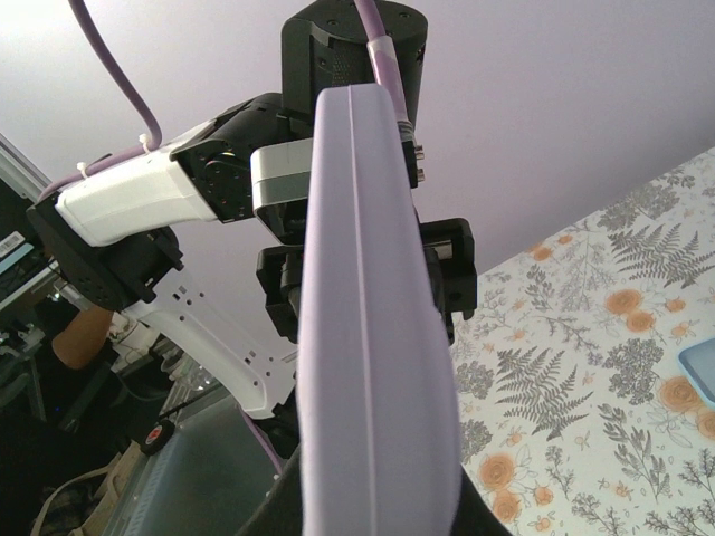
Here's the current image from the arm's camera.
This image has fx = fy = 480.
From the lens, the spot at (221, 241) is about 835 mm away.
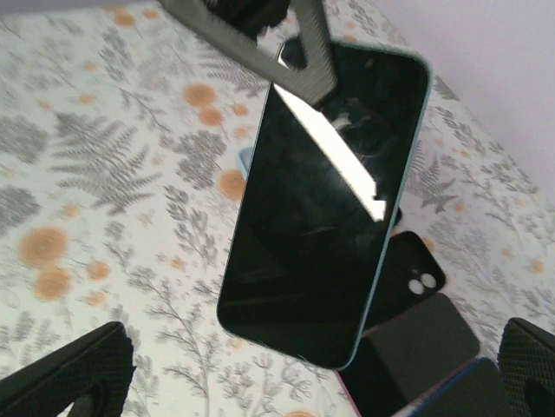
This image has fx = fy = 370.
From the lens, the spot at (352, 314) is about 163 mm away.
